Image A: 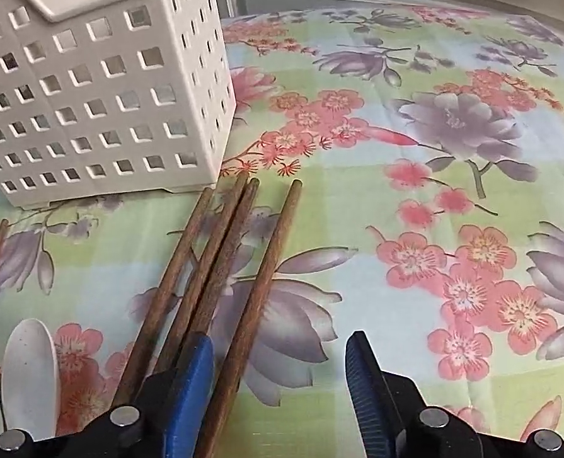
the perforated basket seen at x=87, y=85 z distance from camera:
144 millimeters.
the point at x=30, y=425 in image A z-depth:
111 millimeters.
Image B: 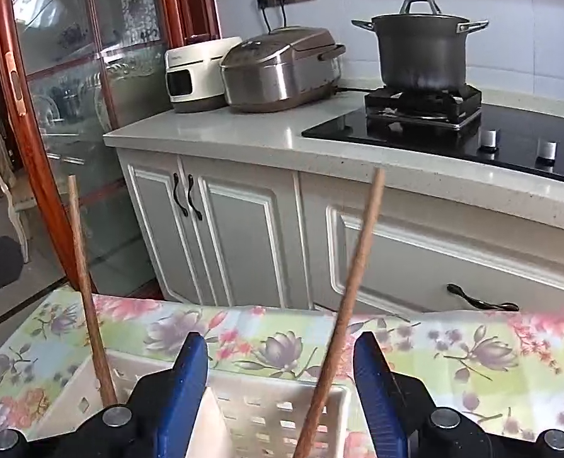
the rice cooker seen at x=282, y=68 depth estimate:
930 millimeters.
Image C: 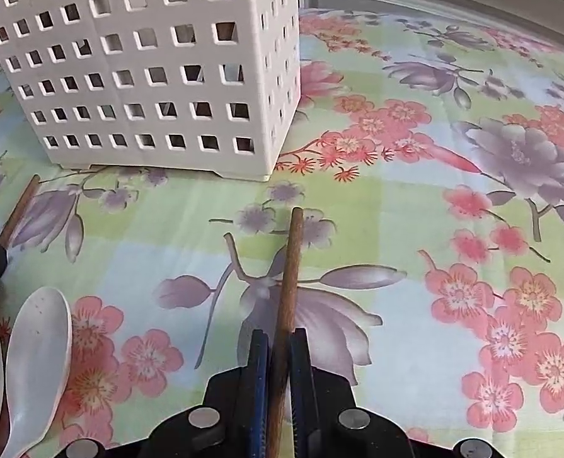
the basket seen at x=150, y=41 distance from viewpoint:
138 millimeters.
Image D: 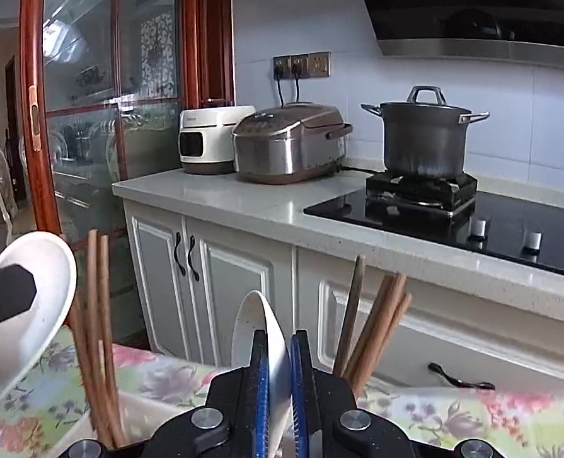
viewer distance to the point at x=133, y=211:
1209 millimeters.
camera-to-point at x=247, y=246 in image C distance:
163 millimeters.
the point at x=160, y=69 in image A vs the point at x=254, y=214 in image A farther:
The point at x=254, y=214 in image A.
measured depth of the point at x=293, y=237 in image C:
160 millimeters.
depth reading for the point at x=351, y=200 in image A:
181 millimeters.
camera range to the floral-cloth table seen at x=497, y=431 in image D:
333 millimeters.
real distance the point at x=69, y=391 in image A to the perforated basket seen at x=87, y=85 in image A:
129 millimeters.
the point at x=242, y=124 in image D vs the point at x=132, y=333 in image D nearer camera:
The point at x=242, y=124 in image D.
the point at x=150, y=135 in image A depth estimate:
167 millimeters.
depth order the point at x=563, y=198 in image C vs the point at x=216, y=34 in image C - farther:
The point at x=563, y=198 in image C.
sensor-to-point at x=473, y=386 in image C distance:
116 millimeters.
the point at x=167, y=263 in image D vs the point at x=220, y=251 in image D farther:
The point at x=167, y=263 in image D.
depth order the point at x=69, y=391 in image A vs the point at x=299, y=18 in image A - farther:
The point at x=299, y=18 in image A.
